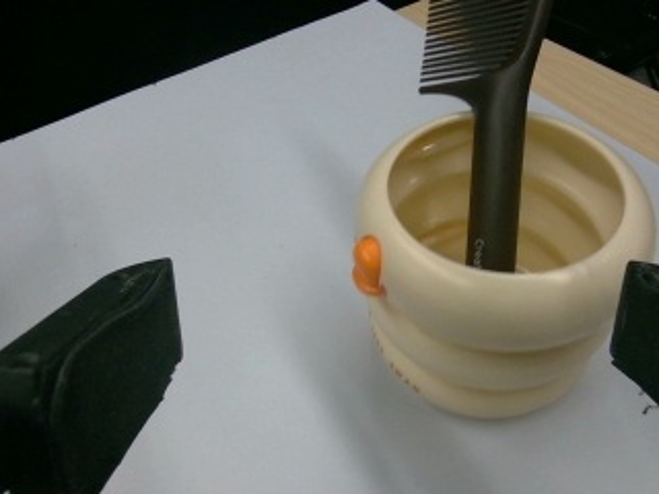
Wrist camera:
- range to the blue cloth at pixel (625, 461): Can't see any blue cloth.
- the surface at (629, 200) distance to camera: 13 cm.
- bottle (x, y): Can't see any bottle.
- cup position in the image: (540, 299)
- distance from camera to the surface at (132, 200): 33 cm.
